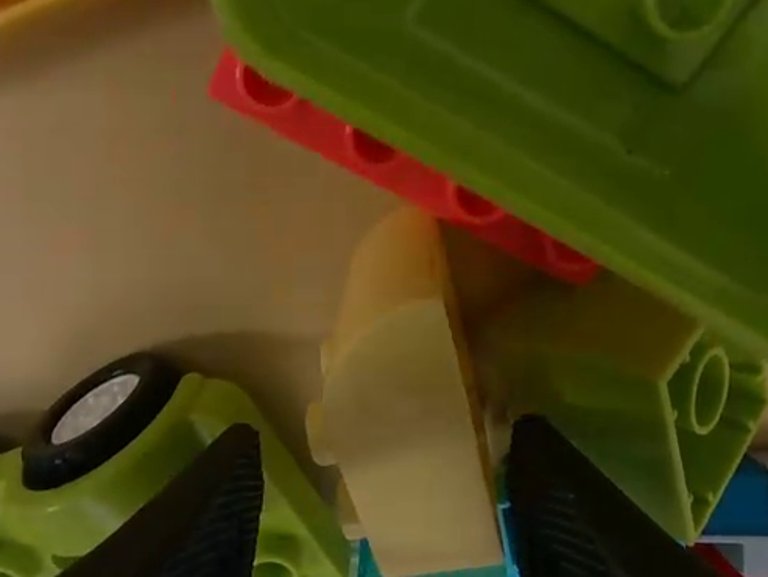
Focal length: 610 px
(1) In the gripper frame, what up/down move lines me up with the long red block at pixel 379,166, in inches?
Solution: up 1.8
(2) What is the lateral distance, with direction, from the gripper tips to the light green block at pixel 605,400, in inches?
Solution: right 1.2
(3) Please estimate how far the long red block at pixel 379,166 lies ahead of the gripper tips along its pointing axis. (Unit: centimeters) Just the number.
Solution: 0.8
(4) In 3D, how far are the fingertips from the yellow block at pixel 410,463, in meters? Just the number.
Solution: 0.010
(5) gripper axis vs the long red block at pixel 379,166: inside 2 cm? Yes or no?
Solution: No
